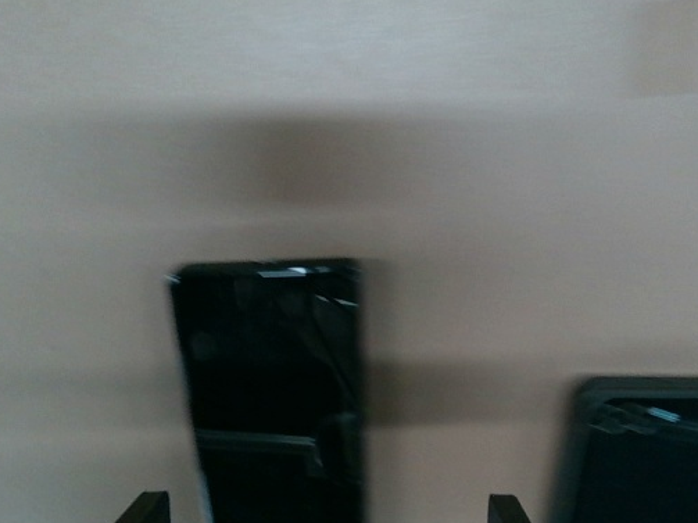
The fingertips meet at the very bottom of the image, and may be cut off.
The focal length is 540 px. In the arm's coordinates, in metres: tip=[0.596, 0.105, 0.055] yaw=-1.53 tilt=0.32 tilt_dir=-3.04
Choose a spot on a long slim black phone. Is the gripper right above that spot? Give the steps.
Long slim black phone: pixel (268, 330)
Spot straight below the gripper: (334, 406)
Gap right in the image ≈ -0.023 m
Gap up in the image ≈ 0.034 m
Image right, in the arm's axes = (cos(yaw), sin(yaw)) = (cos(-1.53), sin(-1.53)) = (0.041, -0.999)
Image up, in the arm's axes = (-sin(yaw), cos(yaw)) = (0.999, 0.041)
Move = gap right × image right + gap up × image up = -0.023 × (0.041, -0.999) + 0.034 × (0.999, 0.041) = (0.033, 0.024) m
New position = tip + move = (0.596, 0.105) + (0.033, 0.024) = (0.629, 0.129) m
Distance to move = √(0.033² + 0.024²) = 0.041 m
Lined up (within 0.02 m)? 0.041 ≥ 0.02, so no
